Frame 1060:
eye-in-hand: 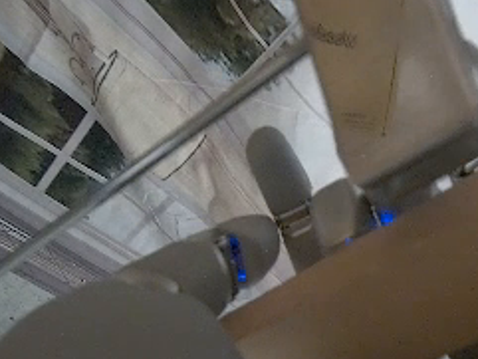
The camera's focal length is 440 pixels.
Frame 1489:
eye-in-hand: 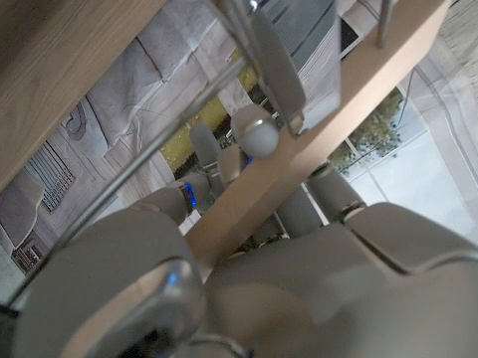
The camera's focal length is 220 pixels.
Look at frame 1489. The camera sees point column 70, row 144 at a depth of fifty-one centimetres.
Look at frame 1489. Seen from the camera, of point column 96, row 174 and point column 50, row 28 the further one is point column 96, row 174.
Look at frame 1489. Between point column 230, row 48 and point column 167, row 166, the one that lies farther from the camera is point column 167, row 166.
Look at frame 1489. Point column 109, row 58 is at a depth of forty-two centimetres.
